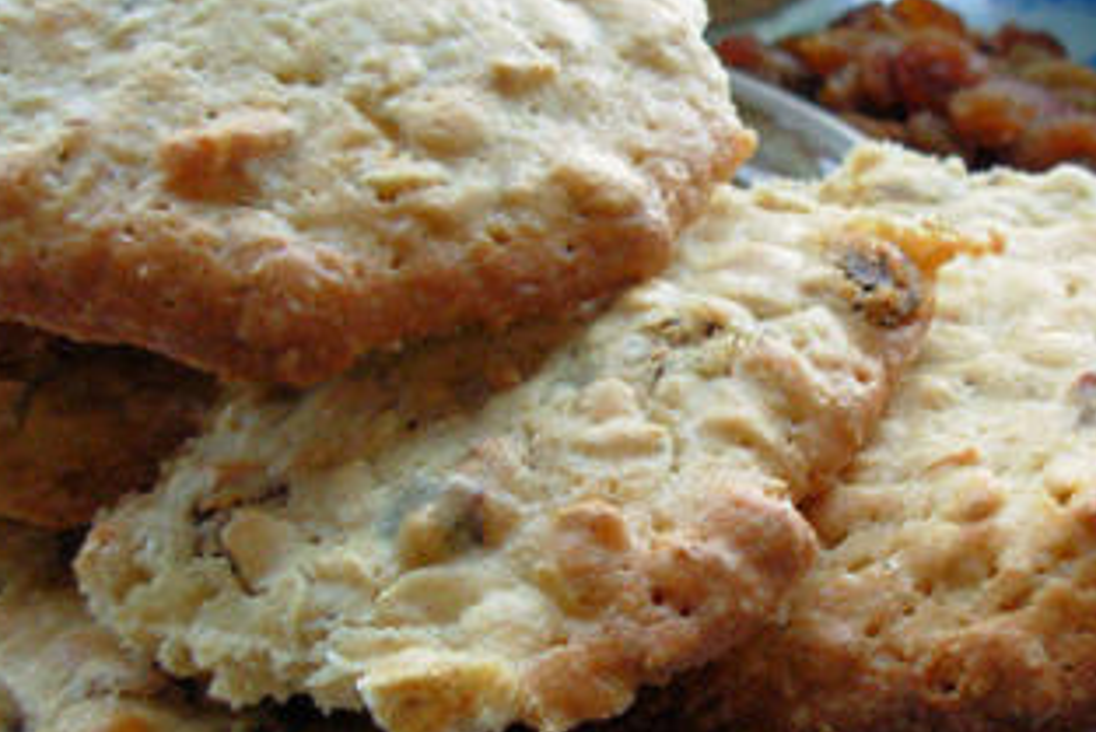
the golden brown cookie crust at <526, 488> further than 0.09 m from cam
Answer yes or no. yes
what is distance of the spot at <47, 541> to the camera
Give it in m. 0.251 m.
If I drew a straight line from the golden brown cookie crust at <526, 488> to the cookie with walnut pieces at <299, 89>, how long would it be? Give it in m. approx 0.044 m
